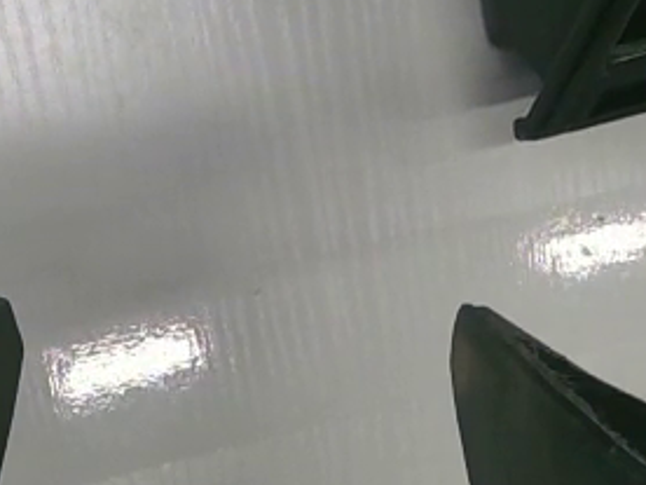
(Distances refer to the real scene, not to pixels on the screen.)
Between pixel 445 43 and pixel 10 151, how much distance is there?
12.3 centimetres

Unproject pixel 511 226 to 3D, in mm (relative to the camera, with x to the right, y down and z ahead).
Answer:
(55, -5, 275)

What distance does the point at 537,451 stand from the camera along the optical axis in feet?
0.339

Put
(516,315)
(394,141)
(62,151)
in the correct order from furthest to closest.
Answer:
(516,315)
(394,141)
(62,151)

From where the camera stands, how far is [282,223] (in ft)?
0.824

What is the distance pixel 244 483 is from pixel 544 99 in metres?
0.131

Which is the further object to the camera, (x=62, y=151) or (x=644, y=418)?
(x=62, y=151)

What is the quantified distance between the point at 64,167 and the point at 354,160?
0.259ft

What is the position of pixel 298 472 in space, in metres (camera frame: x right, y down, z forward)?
(-0.007, 0.065, 0.263)

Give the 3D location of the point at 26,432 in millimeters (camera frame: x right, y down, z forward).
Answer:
(-78, 49, 236)

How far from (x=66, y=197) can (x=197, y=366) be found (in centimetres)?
5.8

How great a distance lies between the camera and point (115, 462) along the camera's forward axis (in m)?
0.245

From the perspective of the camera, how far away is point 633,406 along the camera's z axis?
0.330ft

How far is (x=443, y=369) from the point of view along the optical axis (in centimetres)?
27.4

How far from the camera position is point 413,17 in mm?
255

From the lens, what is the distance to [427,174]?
0.264m

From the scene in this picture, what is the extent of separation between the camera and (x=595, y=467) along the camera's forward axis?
0.282 ft

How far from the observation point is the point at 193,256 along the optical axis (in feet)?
0.801

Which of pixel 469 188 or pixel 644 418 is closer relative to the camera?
pixel 644 418

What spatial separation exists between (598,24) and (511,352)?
0.110 m

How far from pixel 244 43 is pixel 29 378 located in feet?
0.342

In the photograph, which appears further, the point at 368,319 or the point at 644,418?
the point at 368,319

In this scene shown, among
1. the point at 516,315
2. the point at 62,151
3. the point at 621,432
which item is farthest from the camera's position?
the point at 516,315
